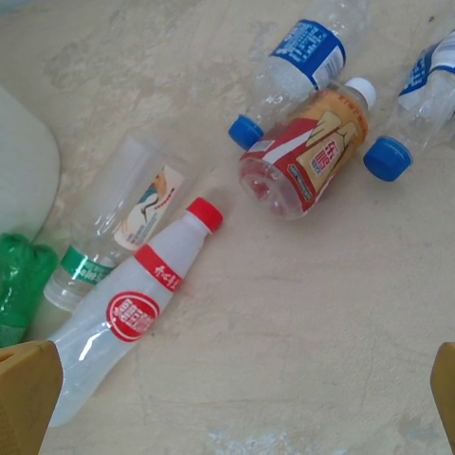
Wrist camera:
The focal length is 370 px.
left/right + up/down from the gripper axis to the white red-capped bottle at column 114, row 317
Move 0.098 m to the left and 0.113 m down.
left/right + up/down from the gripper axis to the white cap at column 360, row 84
The in-plane displacement from the gripper axis to the white cap at column 360, row 84 amounts to 0.092 m to the right and 0.038 m up.
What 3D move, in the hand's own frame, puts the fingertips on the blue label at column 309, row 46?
0.050 m to the right, 0.066 m up and 0.266 m forward.
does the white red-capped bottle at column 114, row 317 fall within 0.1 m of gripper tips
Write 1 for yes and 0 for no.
0
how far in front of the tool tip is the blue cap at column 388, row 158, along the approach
Something like 0.194 m.
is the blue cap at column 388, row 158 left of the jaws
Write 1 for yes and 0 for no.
0
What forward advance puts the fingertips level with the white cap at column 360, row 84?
0.257 m in the pointing direction.
